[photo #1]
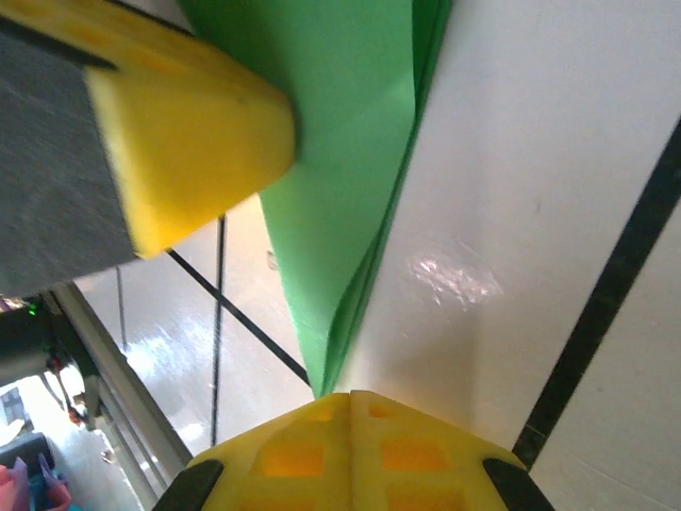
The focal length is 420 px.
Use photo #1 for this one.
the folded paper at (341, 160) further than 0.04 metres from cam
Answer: Yes
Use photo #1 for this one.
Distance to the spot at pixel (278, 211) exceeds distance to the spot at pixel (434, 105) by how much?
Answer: 0.034 metres
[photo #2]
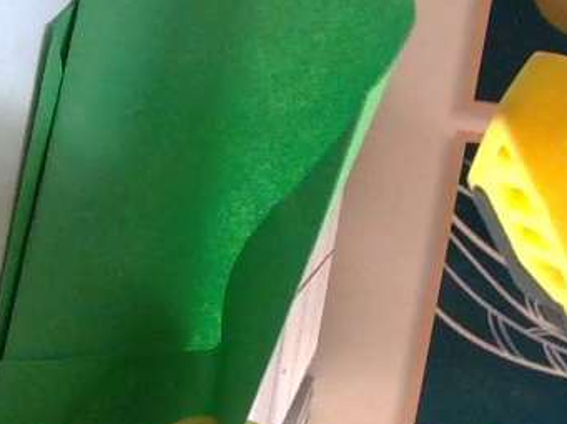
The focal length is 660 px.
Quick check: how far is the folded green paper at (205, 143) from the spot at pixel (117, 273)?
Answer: 0.023 metres
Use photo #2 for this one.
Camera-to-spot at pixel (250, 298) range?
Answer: 0.096 metres
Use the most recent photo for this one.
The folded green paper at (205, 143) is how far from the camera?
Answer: 0.098 metres
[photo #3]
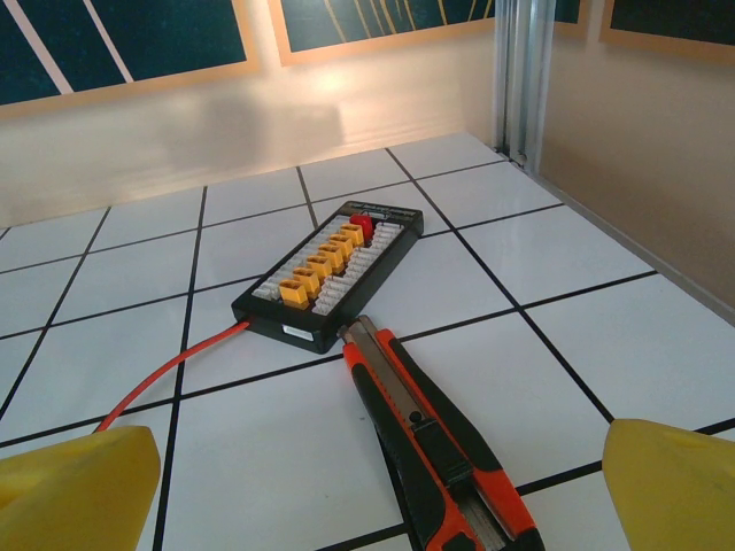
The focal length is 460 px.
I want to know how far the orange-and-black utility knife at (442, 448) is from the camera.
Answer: 0.179 metres
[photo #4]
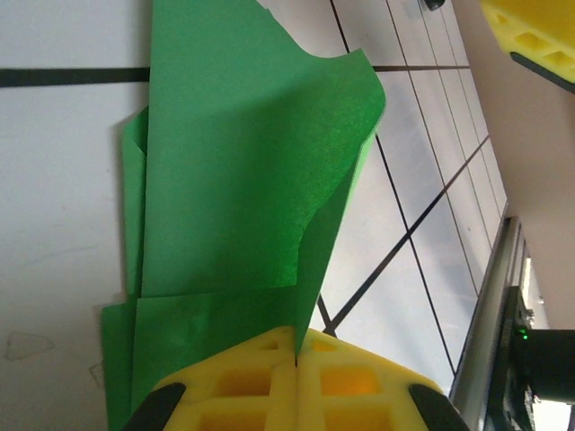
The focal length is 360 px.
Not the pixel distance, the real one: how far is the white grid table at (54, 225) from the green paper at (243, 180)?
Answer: 0.054 metres
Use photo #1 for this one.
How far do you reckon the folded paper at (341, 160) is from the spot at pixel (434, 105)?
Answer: 0.023 metres
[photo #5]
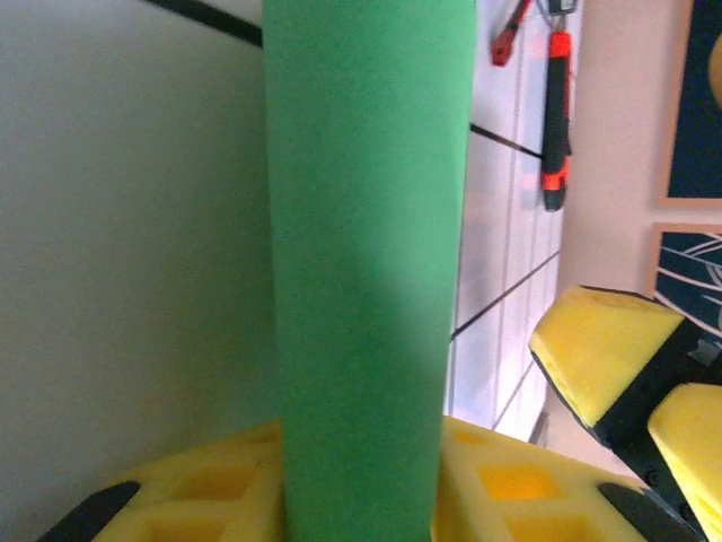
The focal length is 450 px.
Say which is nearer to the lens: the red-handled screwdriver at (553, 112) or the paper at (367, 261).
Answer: The paper
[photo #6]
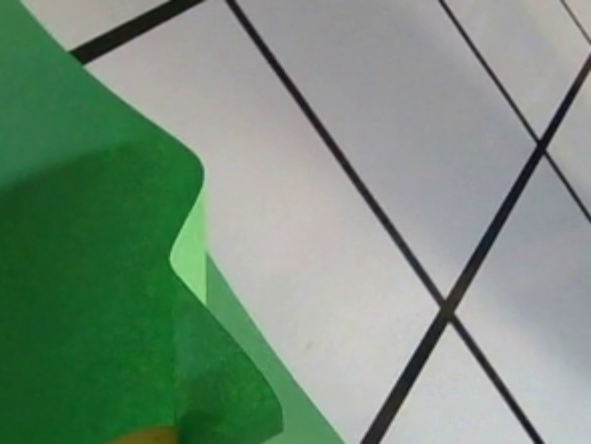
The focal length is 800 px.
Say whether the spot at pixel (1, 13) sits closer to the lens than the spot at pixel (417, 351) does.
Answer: Yes
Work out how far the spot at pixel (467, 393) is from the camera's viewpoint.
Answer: 0.205 metres
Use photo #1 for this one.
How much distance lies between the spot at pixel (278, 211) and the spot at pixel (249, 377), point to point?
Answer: 0.063 metres
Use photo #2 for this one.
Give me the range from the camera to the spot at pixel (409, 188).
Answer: 0.694 metres
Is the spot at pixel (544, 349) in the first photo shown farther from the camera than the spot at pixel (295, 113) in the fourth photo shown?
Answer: No
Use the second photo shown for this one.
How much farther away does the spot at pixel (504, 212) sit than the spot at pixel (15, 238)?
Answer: 0.083 metres
